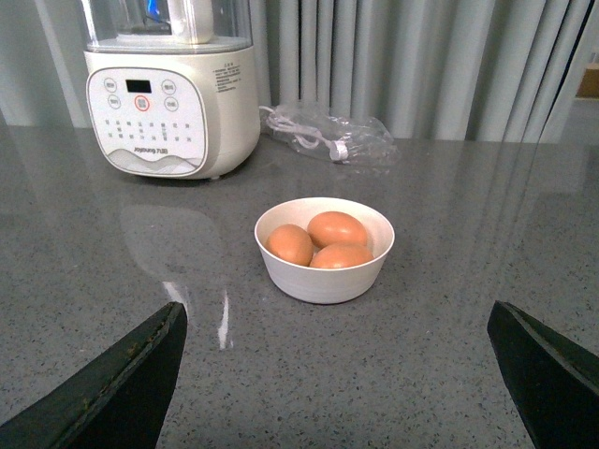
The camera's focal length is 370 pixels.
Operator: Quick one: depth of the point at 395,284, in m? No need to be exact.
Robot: Roughly 0.33 metres
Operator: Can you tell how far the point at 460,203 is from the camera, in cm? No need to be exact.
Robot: Roughly 47 centimetres
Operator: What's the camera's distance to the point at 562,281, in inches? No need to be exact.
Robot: Roughly 13 inches
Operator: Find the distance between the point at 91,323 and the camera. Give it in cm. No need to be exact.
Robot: Roughly 29 centimetres
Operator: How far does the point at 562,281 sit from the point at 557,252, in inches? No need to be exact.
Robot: Roughly 2 inches
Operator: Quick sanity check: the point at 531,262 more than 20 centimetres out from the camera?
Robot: Yes
